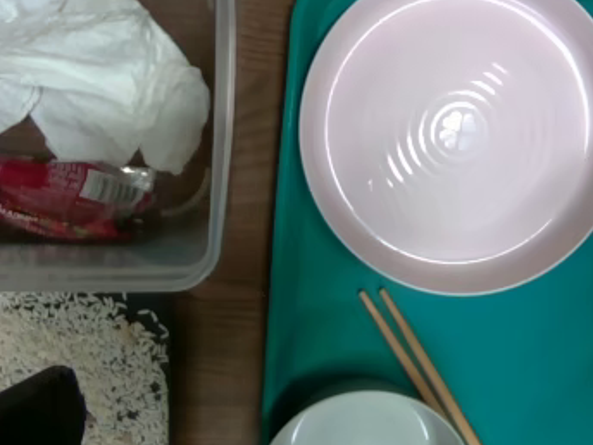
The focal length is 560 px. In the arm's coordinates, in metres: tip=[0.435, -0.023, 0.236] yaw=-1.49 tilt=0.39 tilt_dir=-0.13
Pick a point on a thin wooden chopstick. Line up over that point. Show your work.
Thin wooden chopstick: at (376, 316)
Where the gripper would land: (317, 226)
Error right in the image ≈ 0.036 m
Error up in the image ≈ -0.054 m
Image right, in the arm's axes = (cos(yaw), sin(yaw)) = (cos(-1.49), sin(-1.49)) = (0.081, -0.997)
Image up, in the arm's axes = (-sin(yaw), cos(yaw)) = (0.997, 0.081)
Move = error right · image right + error up · image up = 0.036 · (0.081, -0.997) + (-0.054) · (0.997, 0.081) = (-0.051, -0.040) m
Target = tip + move = (0.435, -0.023) + (-0.051, -0.040) = (0.384, -0.063) m
Length of the move = √((-0.051)² + (-0.040)²) = 0.065 m
Lined up before the move (within 0.02 m)? 0.065 ≥ 0.02, so no
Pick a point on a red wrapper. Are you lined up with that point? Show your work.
Red wrapper: at (62, 199)
Where the gripper would land: (317, 226)
Error right in the image ≈ -0.138 m
Error up in the image ≈ 0.016 m
Image right, in the arm's axes = (cos(yaw), sin(yaw)) = (cos(-1.49), sin(-1.49)) = (0.081, -0.997)
Image up, in the arm's axes = (-sin(yaw), cos(yaw)) = (0.997, 0.081)
Move = error right · image right + error up · image up = -0.138 · (0.081, -0.997) + 0.016 · (0.997, 0.081) = (0.005, 0.139) m
Target = tip + move = (0.435, -0.023) + (0.005, 0.139) = (0.440, 0.116) m
Length of the move = √(0.005² + 0.139²) = 0.139 m
Lined up (within 0.02 m)? 0.139 ≥ 0.02, so no
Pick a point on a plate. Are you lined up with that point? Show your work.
Plate: at (464, 119)
Where the gripper would land: (317, 226)
Error right in the image ≈ 0.085 m
Error up in the image ≈ 0.063 m
Image right, in the arm's axes = (cos(yaw), sin(yaw)) = (cos(-1.49), sin(-1.49)) = (0.081, -0.997)
Image up, in the arm's axes = (-sin(yaw), cos(yaw)) = (0.997, 0.081)
Move = error right · image right + error up · image up = 0.085 · (0.081, -0.997) + 0.063 · (0.997, 0.081) = (0.070, -0.080) m
Target = tip + move = (0.435, -0.023) + (0.070, -0.080) = (0.505, -0.103) m
Length of the move = √(0.070² + (-0.080)²) = 0.106 m
Lined up (within 0.02 m)? 0.106 ≥ 0.02, so no
